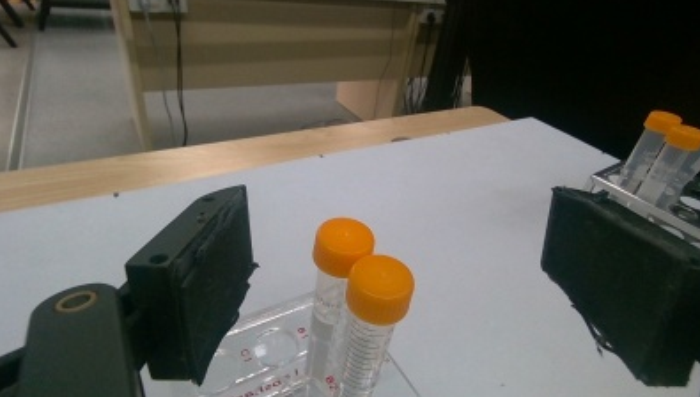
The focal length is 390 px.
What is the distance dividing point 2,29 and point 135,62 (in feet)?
7.130

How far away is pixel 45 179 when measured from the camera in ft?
1.193

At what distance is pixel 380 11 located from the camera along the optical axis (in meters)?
1.624

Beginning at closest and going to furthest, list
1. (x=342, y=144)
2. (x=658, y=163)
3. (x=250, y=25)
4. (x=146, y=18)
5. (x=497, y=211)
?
1. (x=658, y=163)
2. (x=497, y=211)
3. (x=342, y=144)
4. (x=146, y=18)
5. (x=250, y=25)

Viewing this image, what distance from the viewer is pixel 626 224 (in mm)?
74

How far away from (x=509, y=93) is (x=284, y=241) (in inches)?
51.27

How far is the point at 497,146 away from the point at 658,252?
481 mm

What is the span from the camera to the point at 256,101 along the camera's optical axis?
7.532ft

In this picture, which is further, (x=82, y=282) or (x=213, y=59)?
(x=213, y=59)

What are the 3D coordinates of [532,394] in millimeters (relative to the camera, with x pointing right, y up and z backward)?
(108, -116, -223)

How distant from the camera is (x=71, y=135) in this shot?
176.7cm

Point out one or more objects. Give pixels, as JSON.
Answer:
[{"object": "clear plastic rack", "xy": [275, 369]}]

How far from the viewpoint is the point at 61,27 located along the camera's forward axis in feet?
10.336

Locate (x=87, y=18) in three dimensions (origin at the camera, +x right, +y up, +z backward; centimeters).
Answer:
(-234.7, 161.1, -348.1)

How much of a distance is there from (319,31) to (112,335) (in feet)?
5.433

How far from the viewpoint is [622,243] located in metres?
0.073

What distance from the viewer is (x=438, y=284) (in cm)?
28.9

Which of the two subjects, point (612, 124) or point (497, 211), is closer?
point (497, 211)
